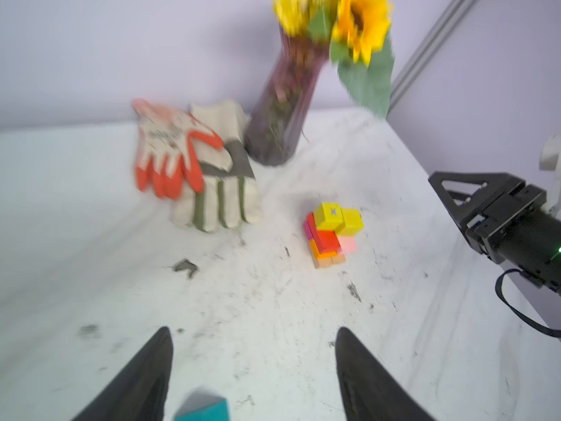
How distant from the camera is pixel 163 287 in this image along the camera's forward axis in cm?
29.3

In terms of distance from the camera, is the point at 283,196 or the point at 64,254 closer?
the point at 64,254

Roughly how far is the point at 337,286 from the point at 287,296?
0.285ft

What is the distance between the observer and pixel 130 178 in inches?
13.70

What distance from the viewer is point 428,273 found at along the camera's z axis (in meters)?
0.455

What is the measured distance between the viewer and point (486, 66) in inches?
21.44

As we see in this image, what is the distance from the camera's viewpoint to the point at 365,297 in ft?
1.272

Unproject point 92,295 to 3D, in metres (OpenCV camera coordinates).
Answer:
(-0.226, 0.095, 0.262)

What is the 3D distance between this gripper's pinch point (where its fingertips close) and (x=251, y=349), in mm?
233

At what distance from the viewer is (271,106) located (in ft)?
1.204

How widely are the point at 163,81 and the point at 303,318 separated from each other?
429mm

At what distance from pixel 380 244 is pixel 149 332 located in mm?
388

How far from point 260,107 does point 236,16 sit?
137 mm

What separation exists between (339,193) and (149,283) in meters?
0.362

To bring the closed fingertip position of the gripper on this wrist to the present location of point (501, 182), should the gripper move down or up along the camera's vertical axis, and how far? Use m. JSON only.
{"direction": "up", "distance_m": 0.078}

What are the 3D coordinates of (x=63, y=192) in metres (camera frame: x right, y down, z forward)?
(-0.307, -0.023, 0.304)

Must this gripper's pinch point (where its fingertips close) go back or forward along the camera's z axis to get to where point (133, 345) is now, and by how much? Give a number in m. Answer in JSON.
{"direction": "forward", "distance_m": 0.161}

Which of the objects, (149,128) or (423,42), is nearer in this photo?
(149,128)

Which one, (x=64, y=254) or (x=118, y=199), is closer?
(x=64, y=254)

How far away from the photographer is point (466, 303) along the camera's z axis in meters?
0.449

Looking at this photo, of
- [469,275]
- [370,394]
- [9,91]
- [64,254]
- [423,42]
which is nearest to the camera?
[370,394]

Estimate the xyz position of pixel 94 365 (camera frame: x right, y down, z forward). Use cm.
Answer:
(-19.9, 15.4, 23.5)

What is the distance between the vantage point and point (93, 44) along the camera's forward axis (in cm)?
31.0

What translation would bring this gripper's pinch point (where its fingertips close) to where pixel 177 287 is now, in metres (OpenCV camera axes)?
(-0.125, 0.044, 0.206)

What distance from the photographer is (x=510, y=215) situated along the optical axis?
267mm

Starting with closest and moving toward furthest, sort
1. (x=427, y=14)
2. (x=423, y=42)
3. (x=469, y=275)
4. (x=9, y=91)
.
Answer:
(x=9, y=91) < (x=469, y=275) < (x=427, y=14) < (x=423, y=42)

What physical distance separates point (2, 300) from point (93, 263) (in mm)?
89
